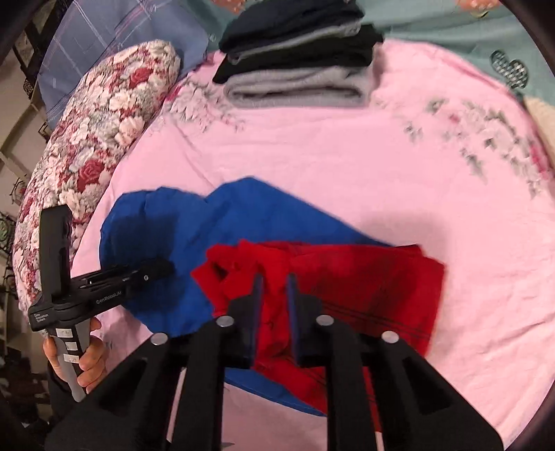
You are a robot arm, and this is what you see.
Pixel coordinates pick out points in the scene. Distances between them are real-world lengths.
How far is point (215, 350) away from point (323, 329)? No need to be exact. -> ~4cm
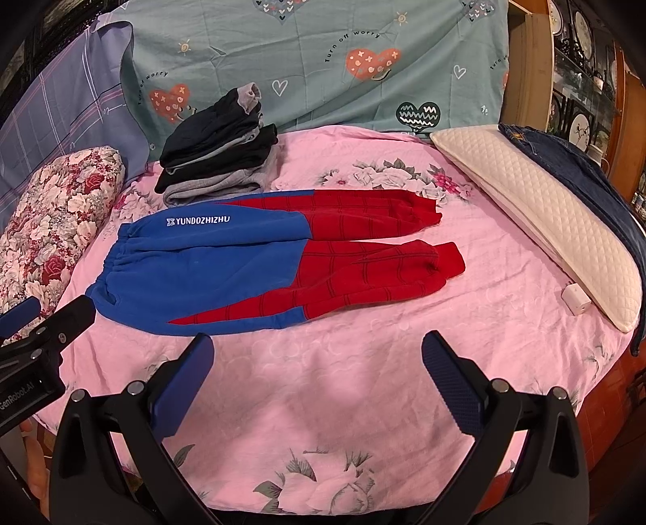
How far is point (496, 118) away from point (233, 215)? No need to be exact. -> ~88cm
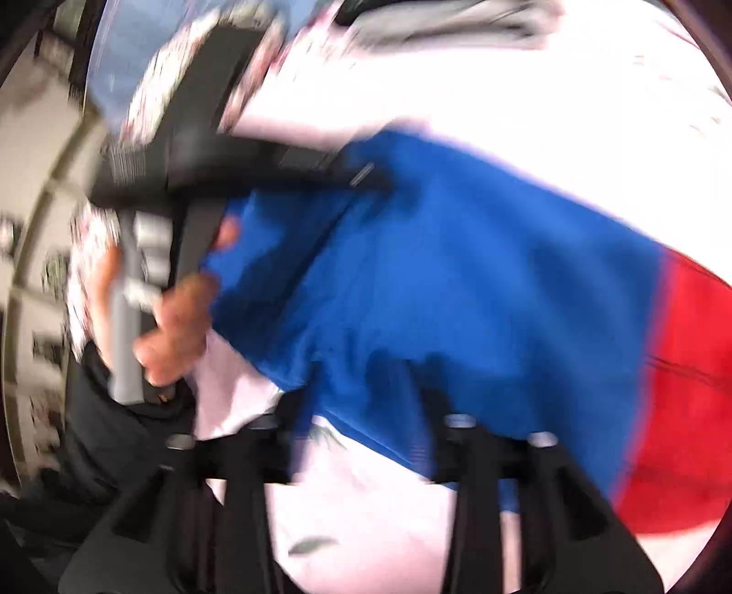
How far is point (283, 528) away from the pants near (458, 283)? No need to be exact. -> ~21cm
